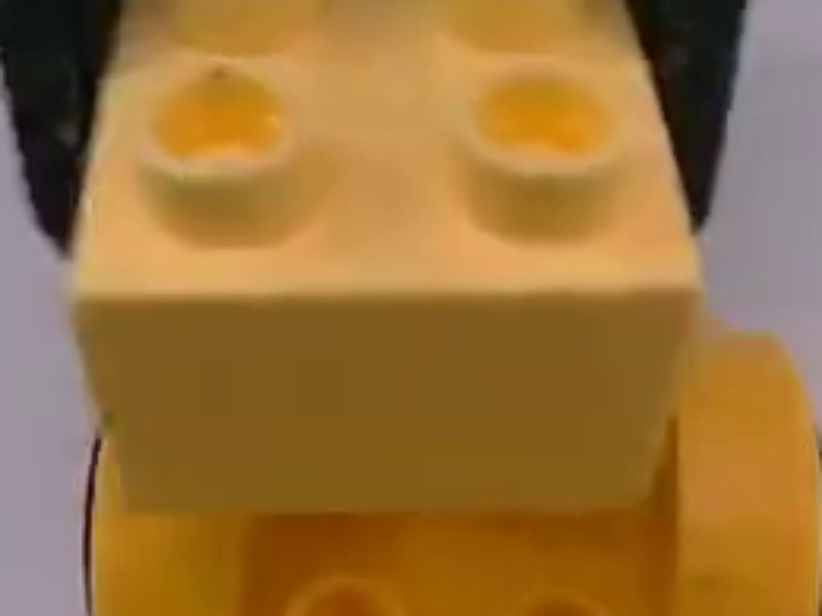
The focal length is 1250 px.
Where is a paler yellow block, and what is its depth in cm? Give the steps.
Position in the image: (384, 257)
Endpoints: (80, 211), (684, 211)
Size in the image = 684 - 80 = 604 px
Physical size ≈ 3.1 cm
Depth = focal length × physical size / size in the image = 1250 × 3.1 / 604 = 6.4 cm
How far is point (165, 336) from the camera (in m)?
0.063
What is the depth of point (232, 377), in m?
0.066
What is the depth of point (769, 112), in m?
0.170
